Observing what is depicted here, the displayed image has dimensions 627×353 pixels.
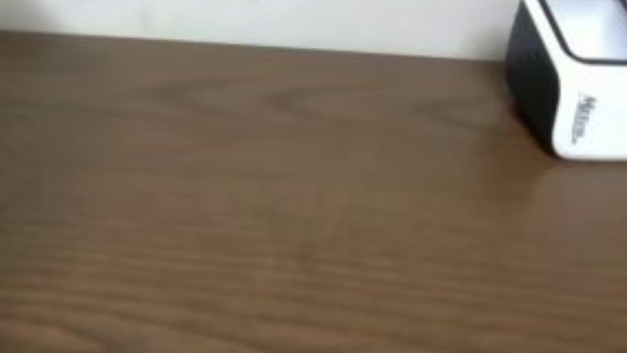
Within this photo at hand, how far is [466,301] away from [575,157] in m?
0.182

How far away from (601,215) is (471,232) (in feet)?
0.298

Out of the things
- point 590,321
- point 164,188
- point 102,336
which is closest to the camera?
point 102,336

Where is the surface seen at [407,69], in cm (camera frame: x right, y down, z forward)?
(7.7, -8.9, 60.4)

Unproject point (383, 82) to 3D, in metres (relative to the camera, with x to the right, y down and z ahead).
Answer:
(0.054, -0.075, 0.578)

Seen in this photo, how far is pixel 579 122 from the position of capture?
1.600 ft

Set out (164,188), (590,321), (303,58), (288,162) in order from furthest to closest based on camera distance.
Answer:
(303,58)
(288,162)
(164,188)
(590,321)

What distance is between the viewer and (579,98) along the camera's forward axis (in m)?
0.478

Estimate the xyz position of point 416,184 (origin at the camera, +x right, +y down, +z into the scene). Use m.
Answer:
(0.063, 0.005, 0.455)

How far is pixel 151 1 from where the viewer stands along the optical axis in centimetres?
58.1

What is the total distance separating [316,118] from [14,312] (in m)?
0.260

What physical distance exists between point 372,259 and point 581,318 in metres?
0.107

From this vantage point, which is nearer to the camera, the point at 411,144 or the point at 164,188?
the point at 164,188

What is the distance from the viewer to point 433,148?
0.496 m

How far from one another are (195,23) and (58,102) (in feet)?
0.499

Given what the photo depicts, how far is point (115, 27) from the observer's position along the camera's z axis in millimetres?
590

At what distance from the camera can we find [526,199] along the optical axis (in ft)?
1.494

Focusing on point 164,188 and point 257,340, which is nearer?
point 257,340

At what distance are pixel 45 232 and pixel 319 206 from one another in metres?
0.155

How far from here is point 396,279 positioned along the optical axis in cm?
37.7

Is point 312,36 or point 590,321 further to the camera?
point 312,36

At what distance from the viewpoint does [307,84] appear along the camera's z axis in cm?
55.9

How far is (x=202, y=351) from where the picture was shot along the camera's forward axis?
12.54 inches
